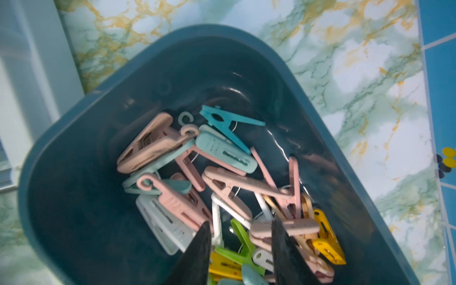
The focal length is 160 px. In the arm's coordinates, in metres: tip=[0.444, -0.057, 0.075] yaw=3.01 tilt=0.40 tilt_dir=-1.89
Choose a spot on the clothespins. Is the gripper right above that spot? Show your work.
Clothespins: at (229, 182)
Going straight down, the gripper lands at: (233, 197)
Offset right in the image ~ -0.005 m
Offset up in the image ~ 0.014 m
Image right, in the arm's axes = (cos(yaw), sin(yaw)) = (cos(3.01), sin(3.01)) = (-0.991, 0.131)
Image up, in the arm's axes = (-sin(yaw), cos(yaw)) = (-0.131, -0.991)
Move = offset right * image right + offset up * image up = -0.005 * (-0.991, 0.131) + 0.014 * (-0.131, -0.991) = (0.003, -0.015) m
Goal = tip + move = (0.444, -0.057) + (0.003, -0.015) = (0.447, -0.072) m
Length of the move = sqrt(0.003**2 + (-0.015)**2) = 0.015 m
Lined up (within 0.02 m)? 0.015 < 0.02, so yes
